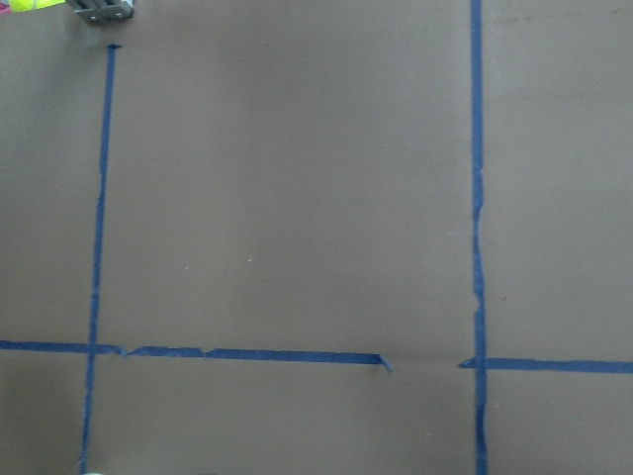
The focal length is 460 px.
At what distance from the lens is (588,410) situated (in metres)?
0.389

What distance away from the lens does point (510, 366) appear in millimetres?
406

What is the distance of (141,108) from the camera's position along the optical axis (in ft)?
1.673

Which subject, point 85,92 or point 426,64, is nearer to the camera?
point 426,64

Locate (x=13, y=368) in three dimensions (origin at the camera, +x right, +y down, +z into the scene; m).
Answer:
(-0.336, 0.146, 0.503)

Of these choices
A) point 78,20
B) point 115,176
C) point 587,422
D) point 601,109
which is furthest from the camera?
point 78,20

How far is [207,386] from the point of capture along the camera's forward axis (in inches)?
18.04

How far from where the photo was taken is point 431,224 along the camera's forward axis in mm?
433

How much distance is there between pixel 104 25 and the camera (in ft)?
1.748

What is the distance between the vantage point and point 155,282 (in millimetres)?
482

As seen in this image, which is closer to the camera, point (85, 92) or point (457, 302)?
point (457, 302)

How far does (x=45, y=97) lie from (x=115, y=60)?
9.8 centimetres

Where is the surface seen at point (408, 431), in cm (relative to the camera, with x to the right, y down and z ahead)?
(8.3, 17.8, 41.6)

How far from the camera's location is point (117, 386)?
47.6cm

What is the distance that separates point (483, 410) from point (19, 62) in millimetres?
642

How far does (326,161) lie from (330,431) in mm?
261

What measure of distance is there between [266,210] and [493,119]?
0.236 meters

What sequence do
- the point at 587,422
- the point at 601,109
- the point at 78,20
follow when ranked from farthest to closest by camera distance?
the point at 78,20
the point at 601,109
the point at 587,422

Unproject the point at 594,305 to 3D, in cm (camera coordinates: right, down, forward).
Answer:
(24.2, 6.0, 39.8)

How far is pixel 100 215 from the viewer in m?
0.505

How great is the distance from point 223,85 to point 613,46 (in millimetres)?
382

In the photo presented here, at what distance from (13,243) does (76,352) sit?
0.150 meters

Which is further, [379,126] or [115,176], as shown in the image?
[115,176]
